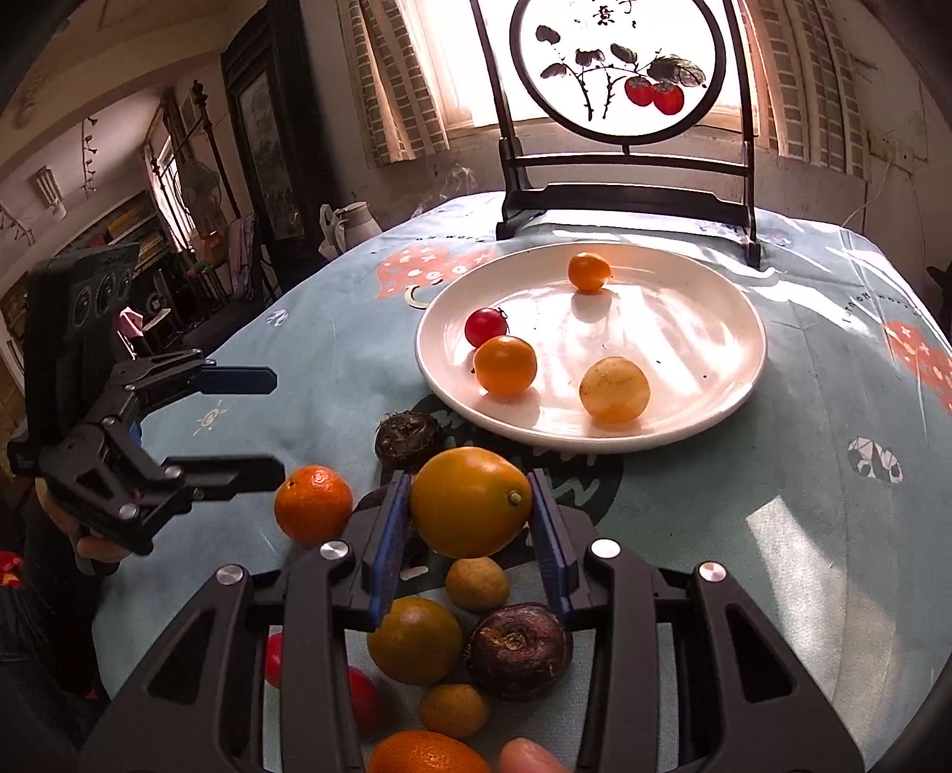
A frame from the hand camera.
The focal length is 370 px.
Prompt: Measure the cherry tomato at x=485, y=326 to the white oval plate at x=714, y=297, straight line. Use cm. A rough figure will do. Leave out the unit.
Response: 19

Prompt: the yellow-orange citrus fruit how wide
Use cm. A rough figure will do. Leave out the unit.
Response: 4

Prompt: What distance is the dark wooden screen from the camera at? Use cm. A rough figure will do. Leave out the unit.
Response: 42

